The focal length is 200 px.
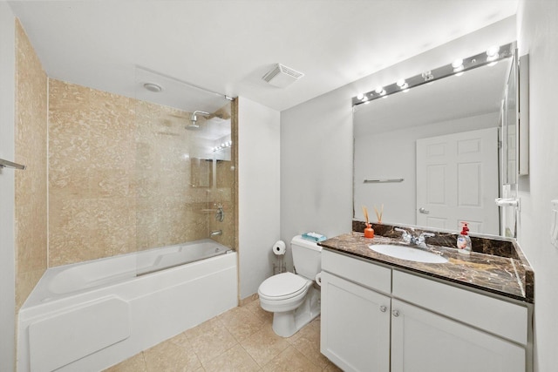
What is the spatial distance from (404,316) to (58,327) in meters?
2.17

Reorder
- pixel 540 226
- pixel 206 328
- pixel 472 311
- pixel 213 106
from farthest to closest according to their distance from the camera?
pixel 213 106
pixel 206 328
pixel 472 311
pixel 540 226

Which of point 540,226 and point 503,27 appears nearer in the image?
point 540,226

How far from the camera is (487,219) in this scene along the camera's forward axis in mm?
1308

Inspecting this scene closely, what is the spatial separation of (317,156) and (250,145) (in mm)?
793

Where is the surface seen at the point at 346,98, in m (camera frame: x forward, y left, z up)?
(2.01, -0.67, 0.86)

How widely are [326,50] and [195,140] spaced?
64.1 inches

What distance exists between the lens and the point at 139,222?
2164mm

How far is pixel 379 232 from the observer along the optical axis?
175cm

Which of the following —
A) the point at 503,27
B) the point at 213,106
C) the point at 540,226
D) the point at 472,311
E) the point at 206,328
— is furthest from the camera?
the point at 213,106

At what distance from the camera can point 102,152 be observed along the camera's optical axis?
213 centimetres

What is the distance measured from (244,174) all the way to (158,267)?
1.24m

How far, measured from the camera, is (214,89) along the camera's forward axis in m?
2.13

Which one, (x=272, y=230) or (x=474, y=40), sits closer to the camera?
(x=474, y=40)

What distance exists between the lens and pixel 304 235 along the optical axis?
2.17m

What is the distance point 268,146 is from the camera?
8.45 feet

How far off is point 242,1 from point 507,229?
2.05 metres

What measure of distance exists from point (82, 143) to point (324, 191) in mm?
2513

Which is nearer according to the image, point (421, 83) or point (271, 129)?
point (421, 83)

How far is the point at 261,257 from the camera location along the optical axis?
2490 mm

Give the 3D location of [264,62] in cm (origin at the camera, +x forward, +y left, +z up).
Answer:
(167, 12, 102)

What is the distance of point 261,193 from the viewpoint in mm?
2492

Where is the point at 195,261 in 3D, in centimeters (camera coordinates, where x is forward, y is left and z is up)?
(206, 85, -77)
